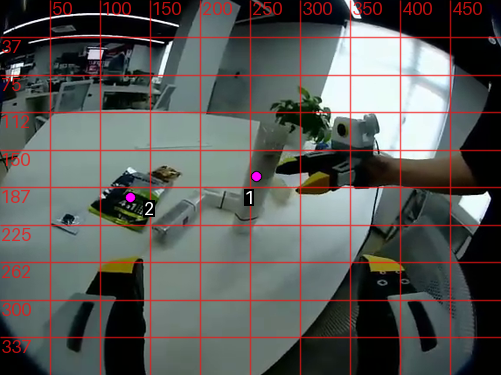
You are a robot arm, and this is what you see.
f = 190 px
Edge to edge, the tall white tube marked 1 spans 3.8 cm.
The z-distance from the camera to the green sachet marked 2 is 28.3 cm.
